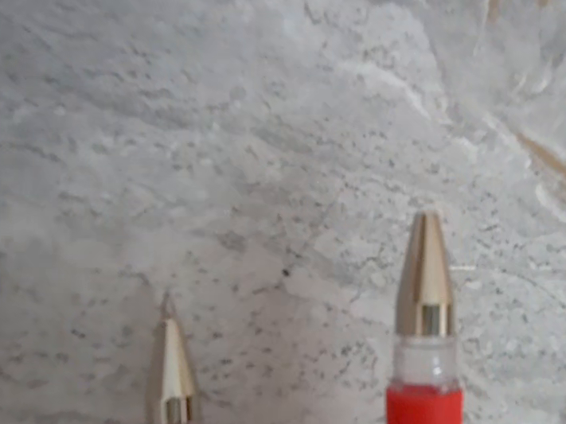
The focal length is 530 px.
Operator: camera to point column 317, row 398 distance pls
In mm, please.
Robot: Looks like 93 millimeters.
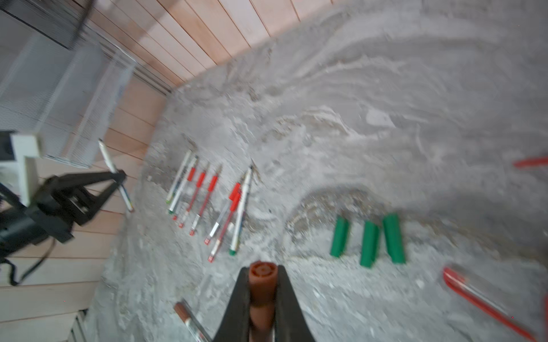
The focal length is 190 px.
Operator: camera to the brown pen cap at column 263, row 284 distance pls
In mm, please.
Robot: Looks like 75 millimeters.
